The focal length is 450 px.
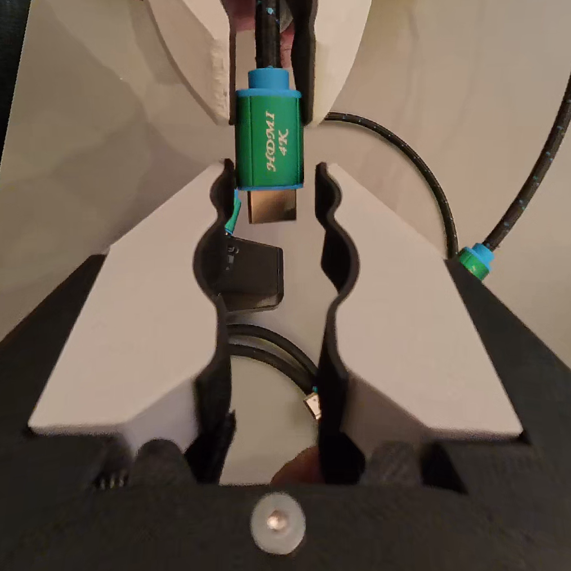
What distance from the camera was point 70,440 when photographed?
6.6 cm

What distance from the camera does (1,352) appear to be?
75mm

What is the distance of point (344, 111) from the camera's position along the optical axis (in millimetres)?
357

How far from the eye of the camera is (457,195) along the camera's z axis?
0.366m

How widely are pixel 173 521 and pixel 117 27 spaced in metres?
0.370

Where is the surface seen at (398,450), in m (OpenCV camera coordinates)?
(0.015, 0.020, 0.065)

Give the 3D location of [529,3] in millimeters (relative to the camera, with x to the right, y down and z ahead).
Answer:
(258, -303, 441)

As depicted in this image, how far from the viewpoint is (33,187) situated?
28.4 cm

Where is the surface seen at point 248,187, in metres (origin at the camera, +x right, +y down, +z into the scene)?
(-0.010, -0.028, 0.120)

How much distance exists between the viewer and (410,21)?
15.55 inches

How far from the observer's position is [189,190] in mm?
113

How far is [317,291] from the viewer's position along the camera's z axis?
0.320m

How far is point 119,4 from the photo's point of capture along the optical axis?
0.324m
